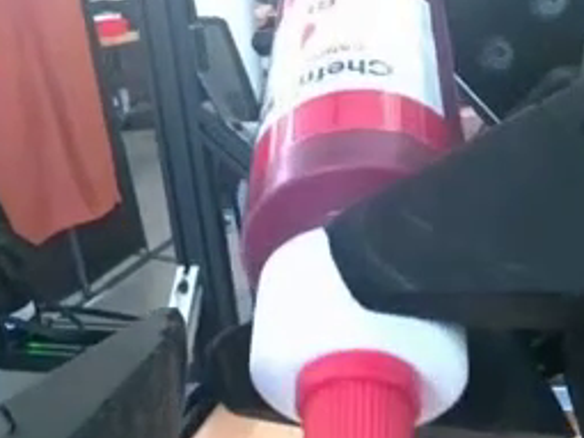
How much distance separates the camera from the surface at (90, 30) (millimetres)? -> Approx. 2906 mm.
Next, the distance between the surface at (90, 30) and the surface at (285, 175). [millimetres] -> Approx. 3000 mm.
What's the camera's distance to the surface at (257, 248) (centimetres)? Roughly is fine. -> Approx. 10 cm.
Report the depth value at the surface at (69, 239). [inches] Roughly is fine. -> Approx. 114 in.
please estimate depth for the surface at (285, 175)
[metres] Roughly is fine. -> Approx. 0.10 m.
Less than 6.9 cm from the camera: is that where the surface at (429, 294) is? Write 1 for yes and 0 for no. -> 0
